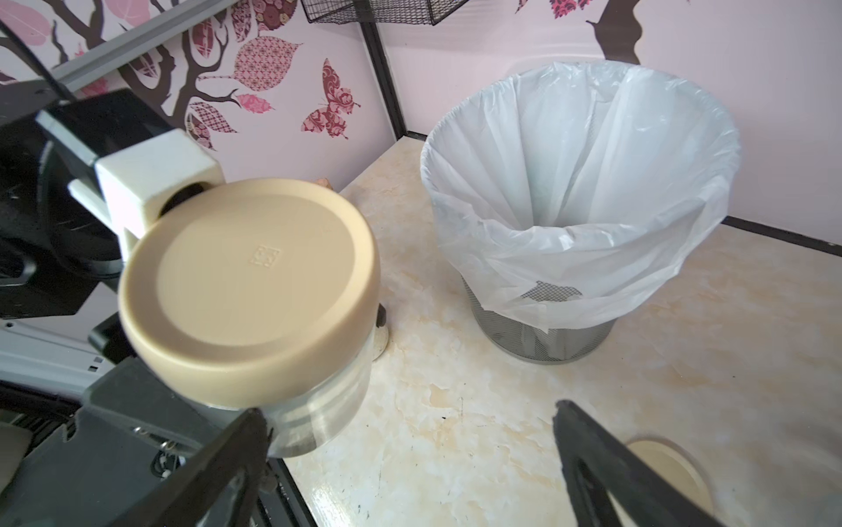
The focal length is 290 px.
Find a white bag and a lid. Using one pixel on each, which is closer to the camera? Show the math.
White bag: at (580, 165), depth ≈ 38.8 cm
Lid: at (250, 280), depth ≈ 9.5 cm
Compare the depths: 9.5 < 38.8
Closer to the camera: lid
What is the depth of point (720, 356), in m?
0.382
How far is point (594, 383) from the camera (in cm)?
40.1
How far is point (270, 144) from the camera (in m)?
0.720
